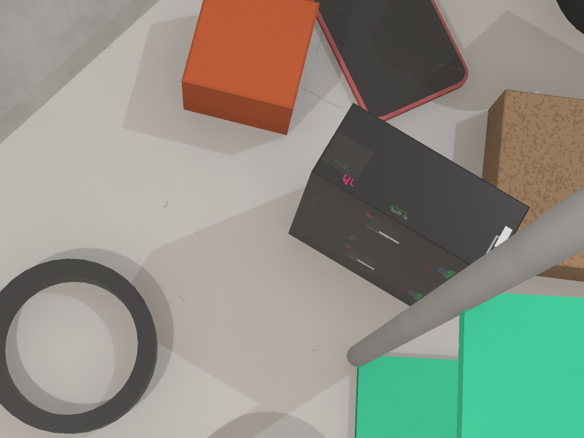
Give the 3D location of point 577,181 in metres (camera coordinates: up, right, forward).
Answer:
(0.021, 0.159, 0.715)

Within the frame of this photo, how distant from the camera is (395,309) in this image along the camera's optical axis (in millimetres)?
744

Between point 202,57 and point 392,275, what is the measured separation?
15.7 cm

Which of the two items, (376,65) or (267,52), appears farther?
(376,65)

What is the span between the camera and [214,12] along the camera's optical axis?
2.304 ft

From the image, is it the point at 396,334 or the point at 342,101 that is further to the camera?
the point at 342,101

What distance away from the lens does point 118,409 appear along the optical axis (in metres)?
0.700

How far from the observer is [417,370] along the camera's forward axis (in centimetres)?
72.9

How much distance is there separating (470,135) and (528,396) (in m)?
0.359

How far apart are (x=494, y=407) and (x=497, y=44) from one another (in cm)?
39.5

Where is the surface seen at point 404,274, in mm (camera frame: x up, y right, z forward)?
(-29, 59, 670)

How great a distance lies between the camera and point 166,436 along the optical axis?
28.45 inches

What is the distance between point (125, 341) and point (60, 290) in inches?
1.85

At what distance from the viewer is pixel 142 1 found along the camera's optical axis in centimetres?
162.7

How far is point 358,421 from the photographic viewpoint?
2.369ft

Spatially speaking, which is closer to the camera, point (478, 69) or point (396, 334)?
point (396, 334)

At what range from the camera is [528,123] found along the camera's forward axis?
71.9cm
